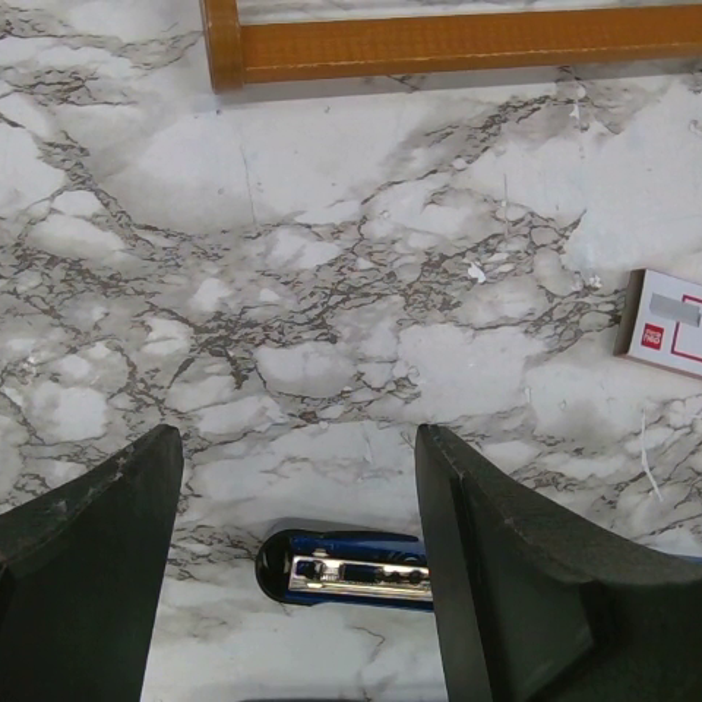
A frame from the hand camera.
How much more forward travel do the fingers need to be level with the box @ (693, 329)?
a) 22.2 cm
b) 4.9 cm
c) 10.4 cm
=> c
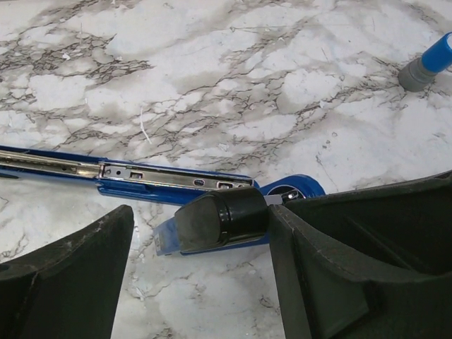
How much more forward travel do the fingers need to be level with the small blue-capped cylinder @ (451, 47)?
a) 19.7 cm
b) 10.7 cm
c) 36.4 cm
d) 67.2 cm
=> a
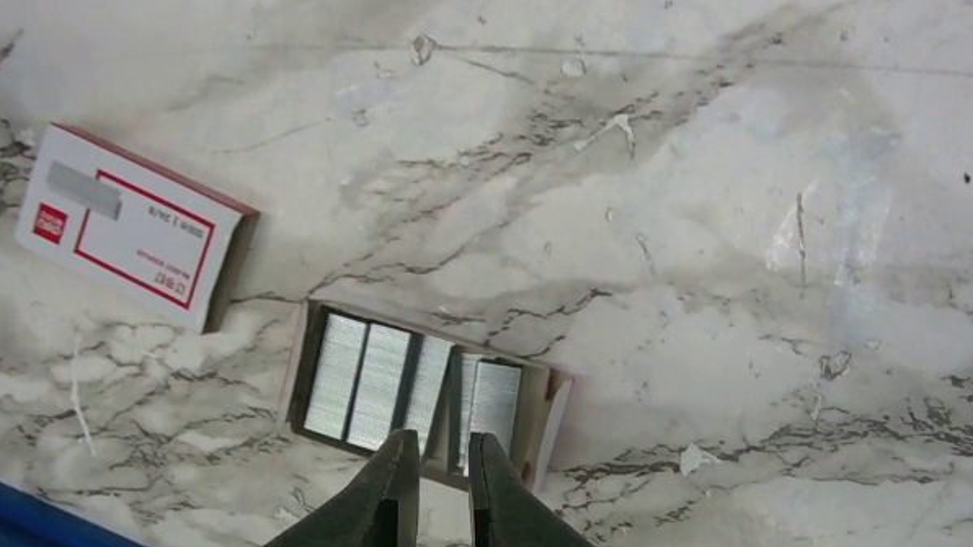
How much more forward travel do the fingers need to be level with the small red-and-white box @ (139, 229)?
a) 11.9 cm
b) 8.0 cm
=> b
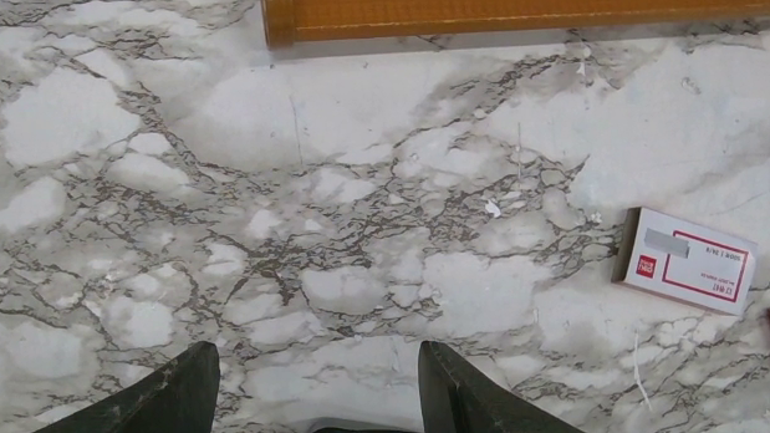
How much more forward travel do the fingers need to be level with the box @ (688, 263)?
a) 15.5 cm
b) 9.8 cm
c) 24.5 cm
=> b
